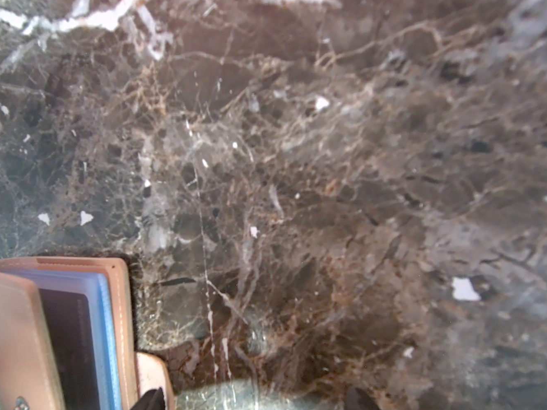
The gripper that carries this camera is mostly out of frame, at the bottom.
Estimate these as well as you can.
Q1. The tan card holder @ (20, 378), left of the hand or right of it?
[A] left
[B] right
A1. A

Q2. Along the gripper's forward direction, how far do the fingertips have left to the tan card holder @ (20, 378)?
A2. 1.7 centimetres

